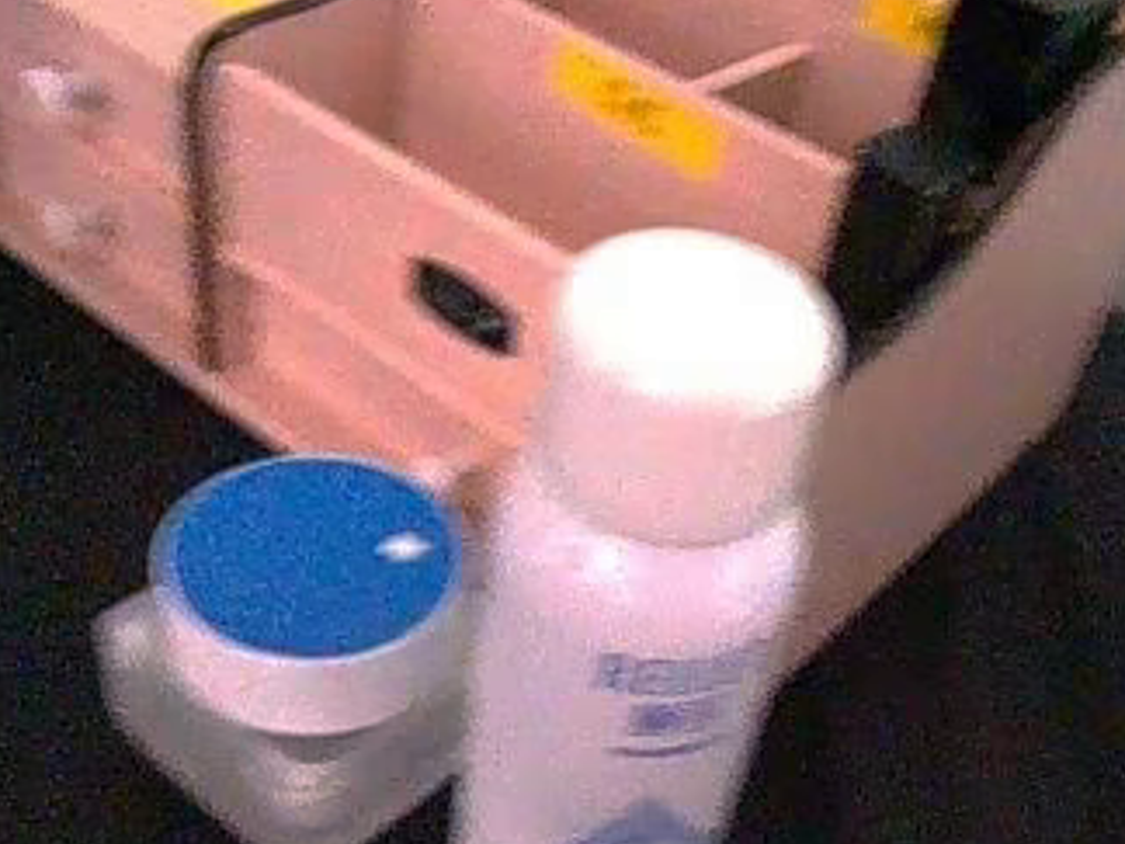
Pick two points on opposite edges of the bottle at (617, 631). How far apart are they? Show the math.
Real span ~ 4.2 cm
Endpoints: (486, 597), (775, 673)
Span in the image = sqrt((775 - 486)**2 + (673 - 597)**2) = 299 px
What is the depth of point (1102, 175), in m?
0.312
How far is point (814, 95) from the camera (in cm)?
35.0
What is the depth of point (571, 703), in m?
0.185
